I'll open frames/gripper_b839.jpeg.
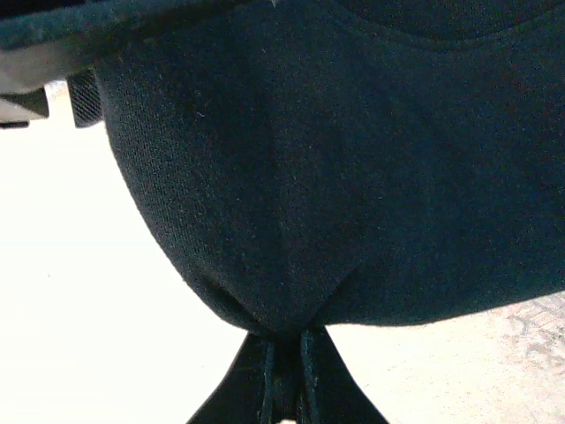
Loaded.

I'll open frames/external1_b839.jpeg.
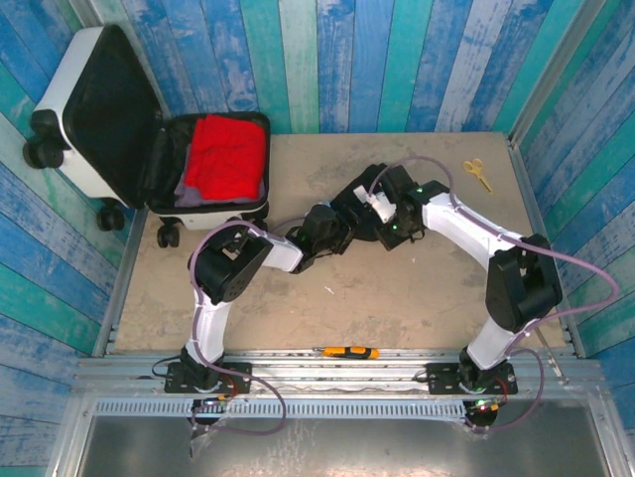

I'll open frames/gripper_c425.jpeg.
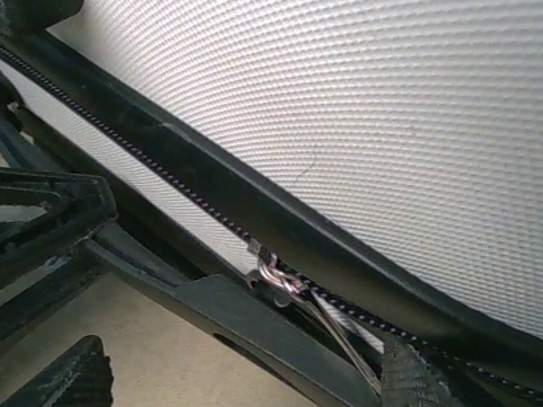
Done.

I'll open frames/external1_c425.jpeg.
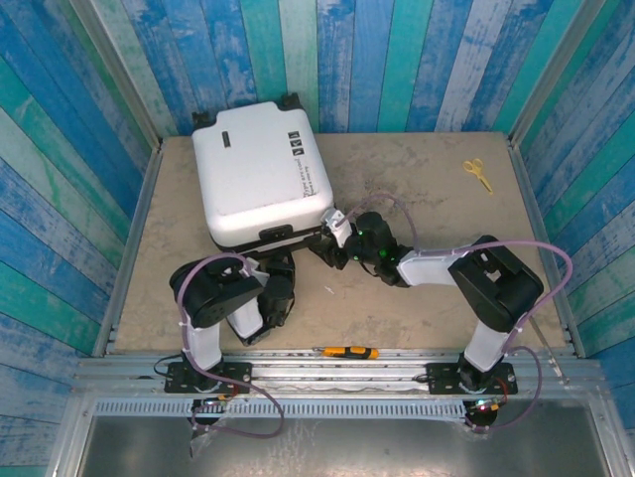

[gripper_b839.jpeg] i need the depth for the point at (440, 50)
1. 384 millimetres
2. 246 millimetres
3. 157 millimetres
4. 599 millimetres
3. 157 millimetres

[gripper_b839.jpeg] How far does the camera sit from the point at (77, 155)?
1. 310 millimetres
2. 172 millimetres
2. 172 millimetres

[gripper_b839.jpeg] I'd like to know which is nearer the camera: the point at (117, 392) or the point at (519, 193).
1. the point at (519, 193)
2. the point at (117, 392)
1. the point at (519, 193)

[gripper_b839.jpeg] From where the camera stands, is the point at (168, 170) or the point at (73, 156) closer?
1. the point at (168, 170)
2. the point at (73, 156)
1. the point at (168, 170)

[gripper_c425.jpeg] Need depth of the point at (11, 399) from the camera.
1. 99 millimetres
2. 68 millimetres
2. 68 millimetres

